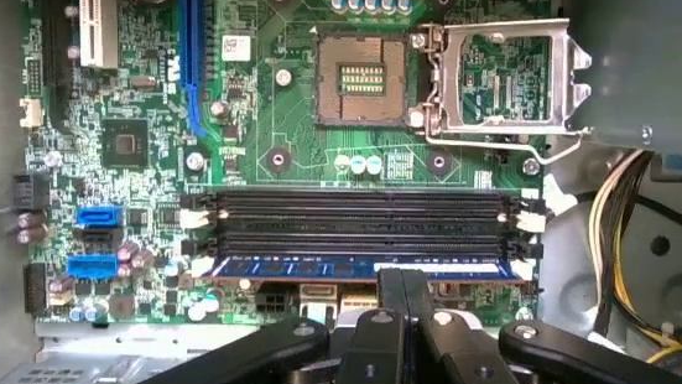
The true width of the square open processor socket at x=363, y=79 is 40mm.
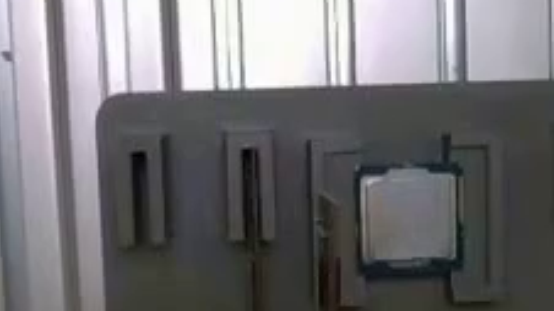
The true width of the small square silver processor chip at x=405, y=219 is 36mm.
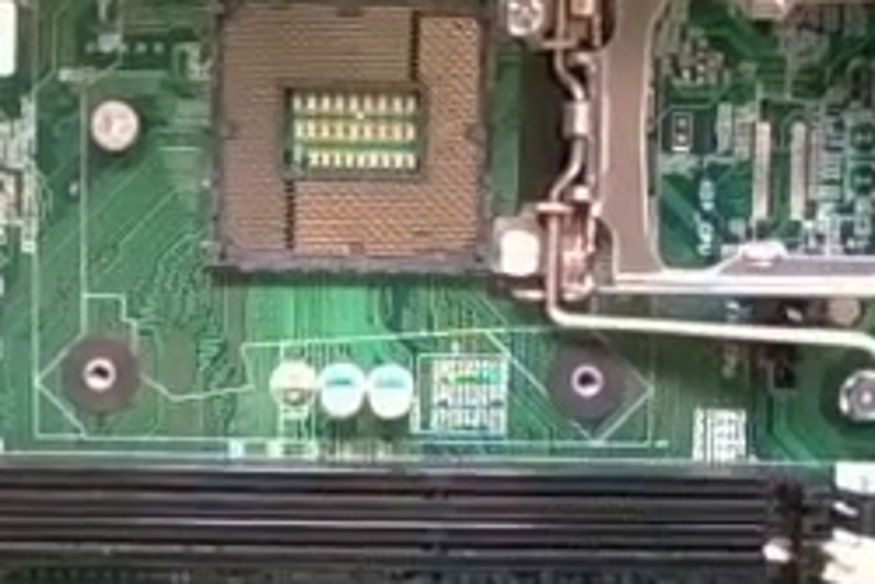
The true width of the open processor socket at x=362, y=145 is 40mm.
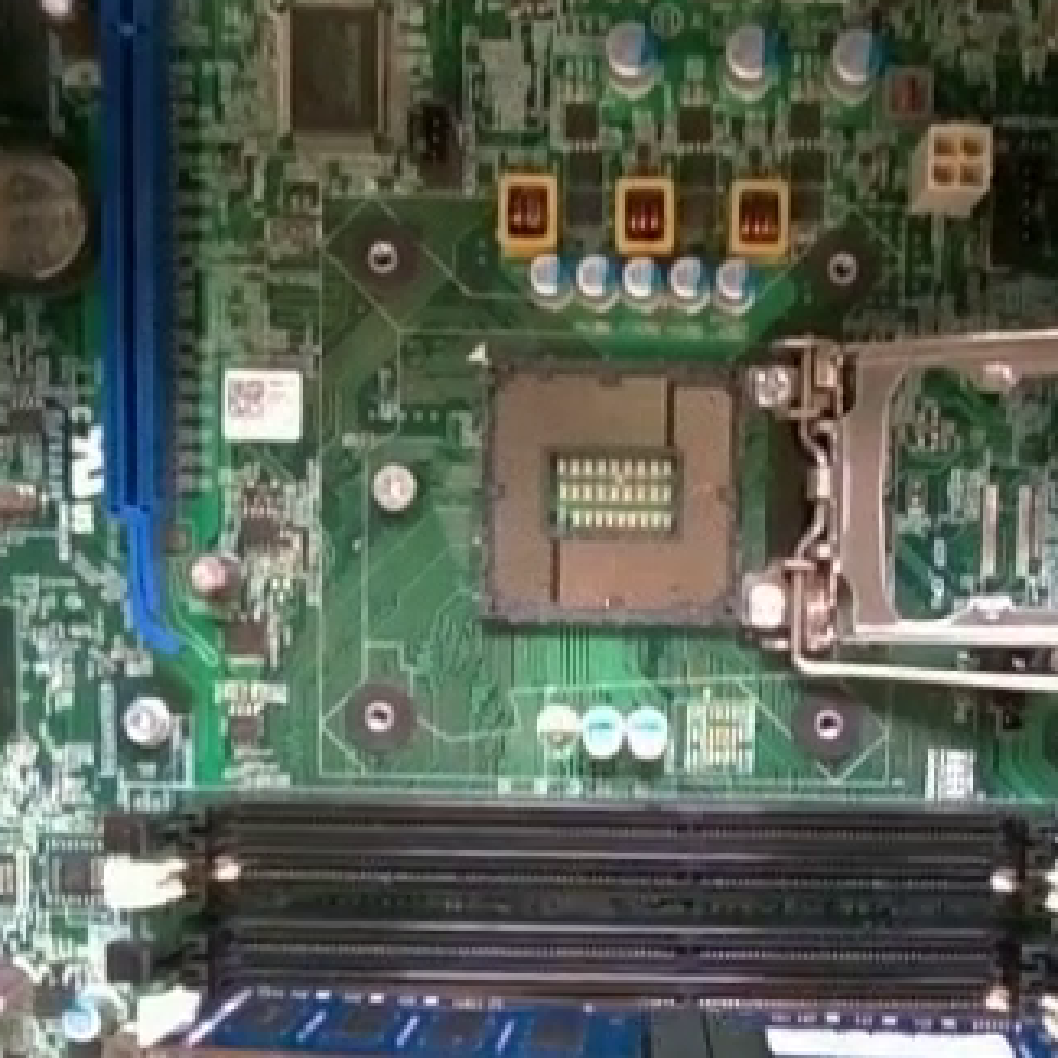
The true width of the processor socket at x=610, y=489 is 41mm.
